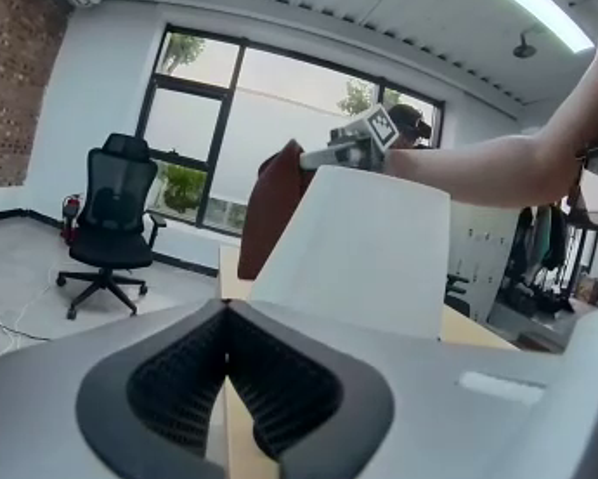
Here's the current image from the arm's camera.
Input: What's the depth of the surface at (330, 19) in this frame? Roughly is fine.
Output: About 211 cm.
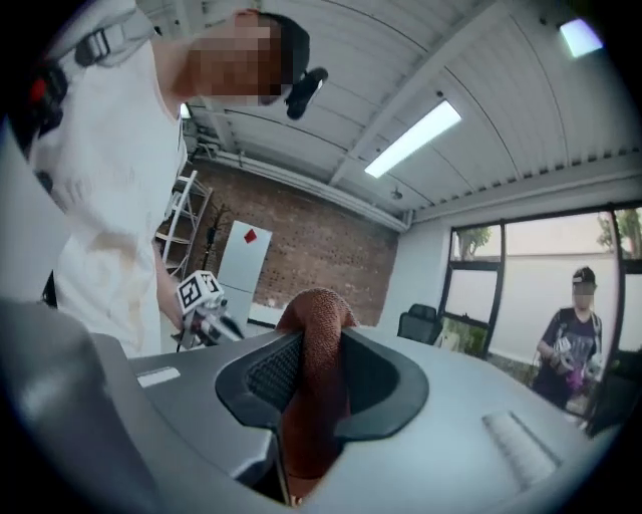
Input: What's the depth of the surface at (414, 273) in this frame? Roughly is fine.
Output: About 264 cm.
